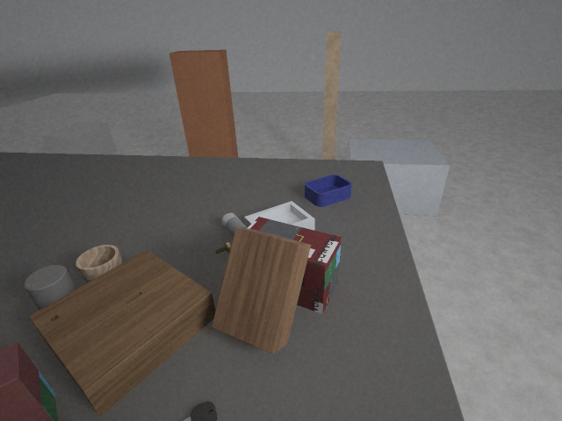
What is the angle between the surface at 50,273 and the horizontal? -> approximately 0 degrees
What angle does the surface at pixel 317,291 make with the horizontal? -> approximately 90 degrees
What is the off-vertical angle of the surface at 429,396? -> approximately 90 degrees
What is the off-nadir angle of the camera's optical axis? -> approximately 59 degrees
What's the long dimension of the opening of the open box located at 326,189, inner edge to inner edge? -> approximately 0.072 m
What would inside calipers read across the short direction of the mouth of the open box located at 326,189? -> approximately 0.050 m
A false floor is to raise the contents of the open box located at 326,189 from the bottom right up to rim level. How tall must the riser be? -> approximately 0.023 m
